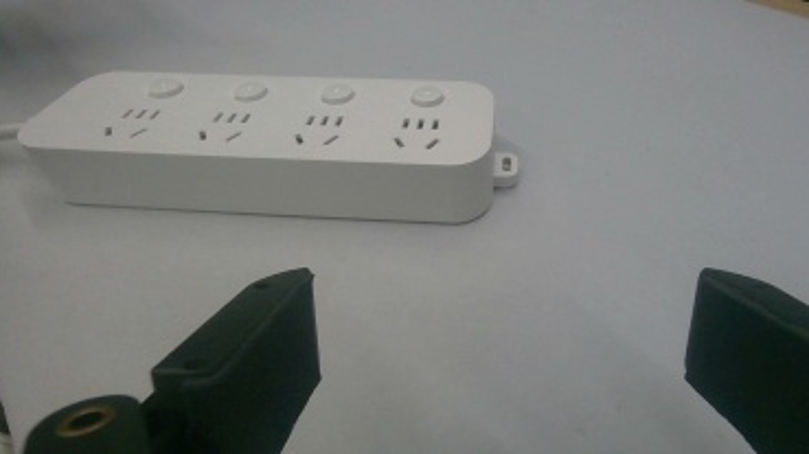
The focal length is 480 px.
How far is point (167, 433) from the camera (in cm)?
6.1
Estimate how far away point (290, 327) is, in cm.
8.3
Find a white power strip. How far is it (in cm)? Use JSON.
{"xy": [362, 148], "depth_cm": 19.2}
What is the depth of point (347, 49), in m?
0.327
